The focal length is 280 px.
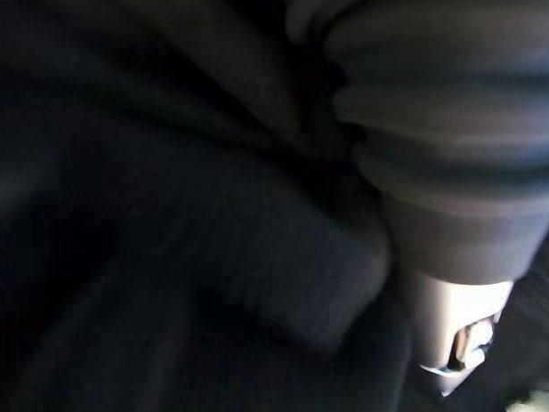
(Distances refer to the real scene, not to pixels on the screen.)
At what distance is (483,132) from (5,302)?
0.333 feet

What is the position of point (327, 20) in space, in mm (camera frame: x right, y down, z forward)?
(11, -38, 58)

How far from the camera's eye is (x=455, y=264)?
0.066 m

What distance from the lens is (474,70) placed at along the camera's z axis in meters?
0.046

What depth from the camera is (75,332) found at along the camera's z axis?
0.060 meters

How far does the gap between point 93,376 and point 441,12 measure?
0.094 m

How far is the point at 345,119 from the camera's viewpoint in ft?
0.217

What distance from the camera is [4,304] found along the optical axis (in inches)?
2.36

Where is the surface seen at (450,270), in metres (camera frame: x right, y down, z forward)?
(0.043, 0.016, 0.067)

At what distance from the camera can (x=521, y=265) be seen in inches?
2.59

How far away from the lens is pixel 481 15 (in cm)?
4.1

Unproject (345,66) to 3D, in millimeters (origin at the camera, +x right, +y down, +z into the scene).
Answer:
(15, -30, 60)

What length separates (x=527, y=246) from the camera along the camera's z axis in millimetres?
61

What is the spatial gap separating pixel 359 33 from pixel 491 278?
0.063 metres

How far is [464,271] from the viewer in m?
0.066

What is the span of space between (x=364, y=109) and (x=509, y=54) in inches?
0.95
